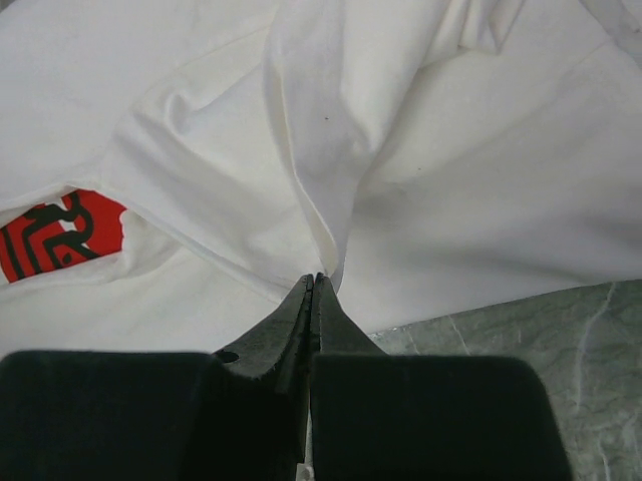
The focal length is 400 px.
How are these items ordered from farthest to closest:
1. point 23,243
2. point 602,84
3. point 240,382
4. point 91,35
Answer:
point 23,243 → point 91,35 → point 602,84 → point 240,382

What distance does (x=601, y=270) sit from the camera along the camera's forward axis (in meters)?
0.172

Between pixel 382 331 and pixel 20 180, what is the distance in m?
0.267

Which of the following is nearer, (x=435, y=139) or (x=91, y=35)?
(x=435, y=139)

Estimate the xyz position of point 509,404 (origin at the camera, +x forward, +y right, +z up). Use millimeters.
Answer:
(31, 14, -13)

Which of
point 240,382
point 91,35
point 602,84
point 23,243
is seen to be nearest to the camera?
point 240,382

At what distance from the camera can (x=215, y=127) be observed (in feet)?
0.656

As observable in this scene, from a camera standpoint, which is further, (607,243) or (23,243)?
(23,243)

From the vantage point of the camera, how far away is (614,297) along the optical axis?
172 mm

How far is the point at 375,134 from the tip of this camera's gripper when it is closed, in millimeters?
70

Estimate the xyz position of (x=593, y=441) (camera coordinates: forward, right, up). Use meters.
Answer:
(0.184, 0.125, -0.096)

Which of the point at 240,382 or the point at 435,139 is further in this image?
the point at 435,139

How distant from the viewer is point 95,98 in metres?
0.241

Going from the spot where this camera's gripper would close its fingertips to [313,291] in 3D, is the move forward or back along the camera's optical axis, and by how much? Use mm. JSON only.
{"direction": "back", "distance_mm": 21}

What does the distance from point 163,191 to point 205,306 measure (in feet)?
0.243

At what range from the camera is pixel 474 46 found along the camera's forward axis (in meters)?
0.172

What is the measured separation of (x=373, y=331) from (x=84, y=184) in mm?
199

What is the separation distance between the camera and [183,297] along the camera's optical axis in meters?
0.244

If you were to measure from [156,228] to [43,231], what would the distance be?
11.3 centimetres

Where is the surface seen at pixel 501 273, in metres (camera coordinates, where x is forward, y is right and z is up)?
(0.185, 0.081, -0.016)

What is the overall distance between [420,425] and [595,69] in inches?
7.40

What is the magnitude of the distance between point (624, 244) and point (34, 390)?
0.668 feet

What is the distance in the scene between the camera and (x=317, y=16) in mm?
167

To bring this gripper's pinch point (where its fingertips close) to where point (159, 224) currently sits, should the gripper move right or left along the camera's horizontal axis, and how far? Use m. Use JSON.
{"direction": "left", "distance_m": 0.085}

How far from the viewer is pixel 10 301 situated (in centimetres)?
29.5

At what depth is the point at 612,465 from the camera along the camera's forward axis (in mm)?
183

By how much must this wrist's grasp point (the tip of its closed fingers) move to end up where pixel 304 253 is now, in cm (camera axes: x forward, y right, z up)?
(4.1, -0.7, 1.2)
